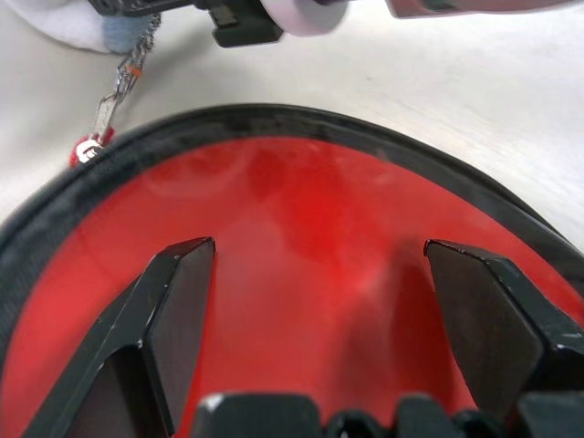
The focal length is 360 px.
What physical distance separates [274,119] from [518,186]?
0.340 feet

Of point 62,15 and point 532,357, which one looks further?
point 62,15

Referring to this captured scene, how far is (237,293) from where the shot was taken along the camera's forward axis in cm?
10.4

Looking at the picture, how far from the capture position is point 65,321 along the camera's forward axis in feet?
0.305

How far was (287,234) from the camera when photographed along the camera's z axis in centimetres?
11.7

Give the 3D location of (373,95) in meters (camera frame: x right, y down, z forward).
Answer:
(0.039, -0.060, 0.175)

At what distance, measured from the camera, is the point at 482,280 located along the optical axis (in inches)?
3.03

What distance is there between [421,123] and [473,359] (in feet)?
0.383

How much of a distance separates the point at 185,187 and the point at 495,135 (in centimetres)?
13.6

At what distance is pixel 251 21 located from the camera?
0.438 feet

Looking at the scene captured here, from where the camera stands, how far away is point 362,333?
99 millimetres

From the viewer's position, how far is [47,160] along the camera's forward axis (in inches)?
5.38

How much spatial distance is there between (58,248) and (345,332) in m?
0.085

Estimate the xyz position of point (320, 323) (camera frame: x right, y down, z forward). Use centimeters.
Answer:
(0.8, 2.9, 10.1)

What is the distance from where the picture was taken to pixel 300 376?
0.093 meters

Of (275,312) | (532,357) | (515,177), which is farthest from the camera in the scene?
(515,177)

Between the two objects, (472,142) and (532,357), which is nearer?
(532,357)

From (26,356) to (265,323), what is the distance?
2.30 inches

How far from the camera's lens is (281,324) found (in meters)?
0.100

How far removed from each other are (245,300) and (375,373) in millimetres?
40

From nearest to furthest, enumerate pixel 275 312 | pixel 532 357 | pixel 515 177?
pixel 532 357 → pixel 275 312 → pixel 515 177

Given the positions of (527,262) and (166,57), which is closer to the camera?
(527,262)

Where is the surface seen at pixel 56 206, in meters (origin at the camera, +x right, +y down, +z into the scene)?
(-0.071, -0.004, 0.108)
